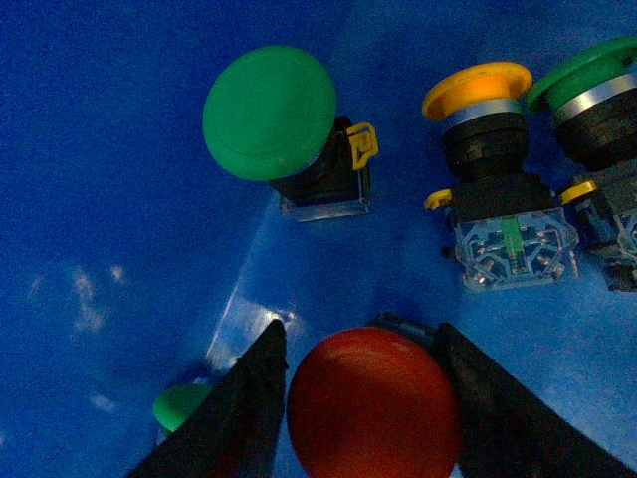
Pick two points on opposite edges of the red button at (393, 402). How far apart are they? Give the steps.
Physical span ≈ 3.5 cm
Opposite edges: (289, 402), (456, 402)
Apparent span = 456 - 289 = 167 px
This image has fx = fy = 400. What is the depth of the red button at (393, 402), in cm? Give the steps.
Distance from the camera = focal length × physical span / apparent span = 400 × 3.5 / 167 = 8.4 cm
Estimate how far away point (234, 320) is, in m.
0.182
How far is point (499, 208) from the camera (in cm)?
13.2
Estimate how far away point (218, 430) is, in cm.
6.4
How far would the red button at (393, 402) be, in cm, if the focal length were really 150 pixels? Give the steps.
Distance from the camera = focal length × physical span / apparent span = 150 × 3.5 / 167 = 3.1 cm
